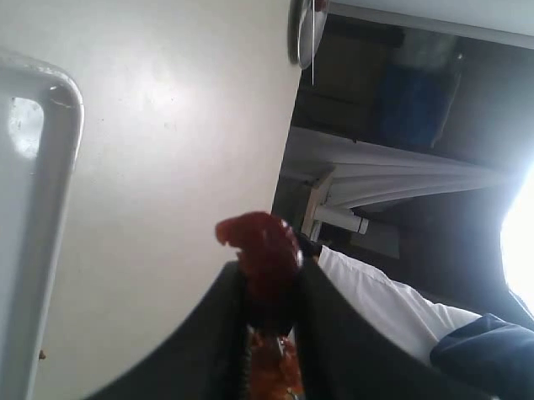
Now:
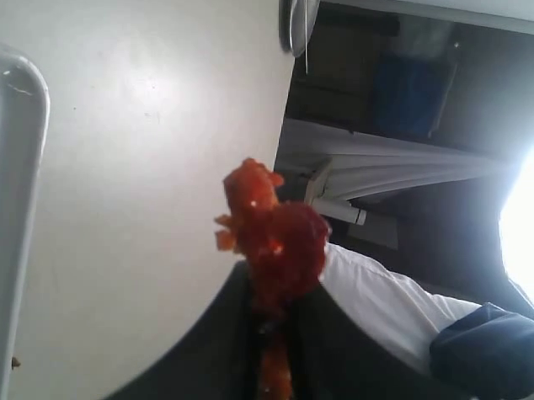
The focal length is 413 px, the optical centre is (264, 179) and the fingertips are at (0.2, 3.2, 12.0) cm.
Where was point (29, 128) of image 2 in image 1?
[66, 138]
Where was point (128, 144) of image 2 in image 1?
[147, 152]
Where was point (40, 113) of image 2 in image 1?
[76, 124]
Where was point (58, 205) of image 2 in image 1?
[85, 208]
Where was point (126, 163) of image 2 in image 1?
[145, 170]
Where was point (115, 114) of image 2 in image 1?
[138, 125]
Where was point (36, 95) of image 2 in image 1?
[73, 108]
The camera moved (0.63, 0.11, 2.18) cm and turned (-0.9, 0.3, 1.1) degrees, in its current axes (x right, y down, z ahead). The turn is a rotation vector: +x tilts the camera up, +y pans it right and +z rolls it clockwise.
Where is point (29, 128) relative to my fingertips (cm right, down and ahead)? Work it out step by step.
Same point in image 1: (66, 138)
Lens distortion: small
With the camera's turn undone = (66, 138) rotated by (0.9, -0.3, -1.1) degrees = (62, 135)
Parallax in x = 62 − 29 = 33 px
Pixels from centre = 62 − 264 = -202 px
Depth = (focal length × move right − pixels from centre × move ahead) ÷ parallax = (413 × 0.63 − (-202) × 2.18) ÷ 33 = (260.19 − (-440.36)) ÷ 33 = 700.55 ÷ 33 = 21.2 cm
Right of the camera ≈ -11.9 cm
Down from the camera ≈ -2.6 cm
Offset = (right, down, depth) − fingertips = (-11.9, -2.6, 21.2) − (0.2, 3.2, 12.0) = (-12.1, -5.8, 9.2) cm
Between the fingers? no
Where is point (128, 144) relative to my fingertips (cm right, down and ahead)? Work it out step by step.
Same point in image 1: (147, 152)
Lens distortion: small
With the camera's turn undone = (147, 152) rotated by (0.9, -0.3, -1.1) degrees = (144, 148)
Parallax in x = 144 − 128 = 16 px
Pixels from centre = 144 − 264 = -120 px
Depth = (focal length × move right − pixels from centre × move ahead) ÷ parallax = (413 × 0.63 − (-120) × 2.18) ÷ 16 = (260.19 − (-261.6)) ÷ 16 = 521.79 ÷ 16 = 32.6 cm
Right of the camera = (x − centre x) × depth ÷ focal length = (128 − 264) × 32.6 ÷ 413 = -10.7 cm
Down from the camera = (y − centre y) × depth ÷ focal length = (144 − 179) × 32.6 ÷ 413 = -2.8 cm
Offset = (right, down, depth) − fingertips = (-10.7, -2.8, 32.6) − (0.2, 3.2, 12.0) = (-10.9, -6.0, 20.6) cm
Between the fingers? no
